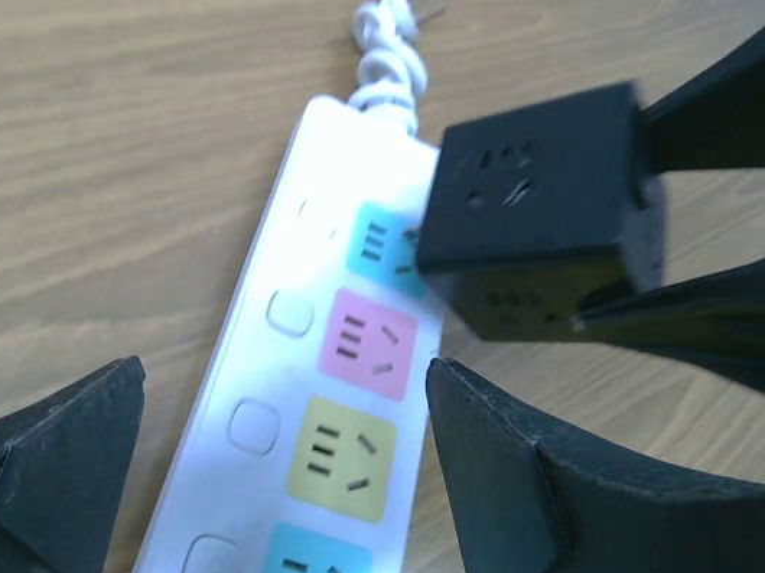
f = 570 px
Would a right-to-left scan of this photo reach the black cube-shaped plug adapter before the white power strip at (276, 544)?
=> yes
If the image is revealed gradually from the bottom up, which of the white power strip or the black cube-shaped plug adapter appears last?
=> the black cube-shaped plug adapter
To keep a tool well away from the black cube-shaped plug adapter, on which side of the white power strip should it wait, right or left in the image?
=> left
Taking the top-left corner as the origin, which would have the maximum y pixel coordinate, the black cube-shaped plug adapter or the white power strip?
=> the white power strip
